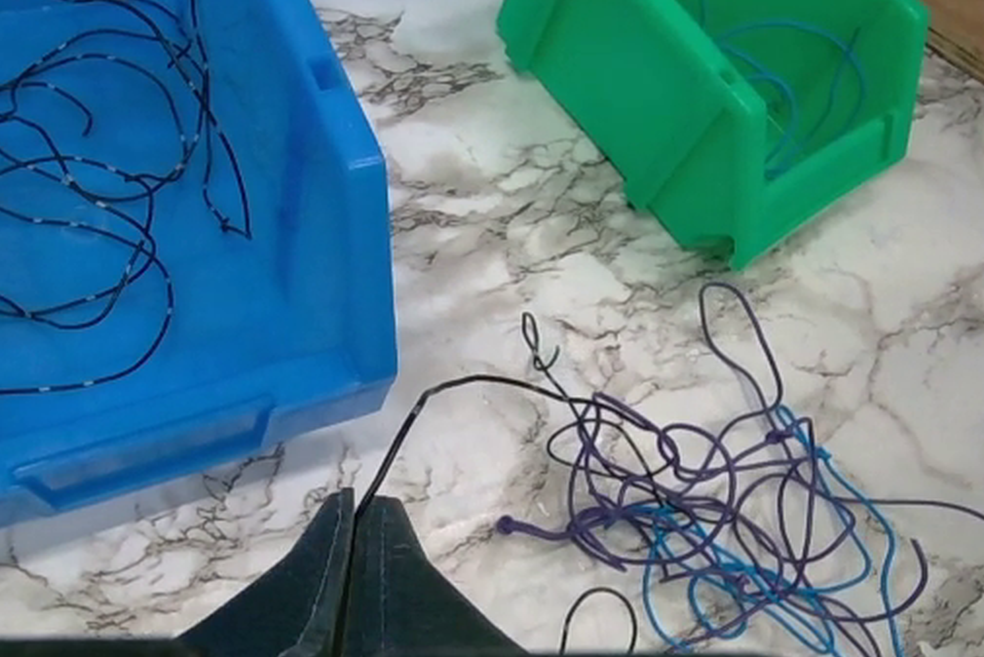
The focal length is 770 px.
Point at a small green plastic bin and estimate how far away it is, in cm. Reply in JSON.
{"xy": [659, 41], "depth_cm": 29.5}
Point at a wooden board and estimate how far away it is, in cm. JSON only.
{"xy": [971, 6], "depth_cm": 44.0}
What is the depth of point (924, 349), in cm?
35.6
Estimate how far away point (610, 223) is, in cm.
34.6
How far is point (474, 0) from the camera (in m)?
0.381
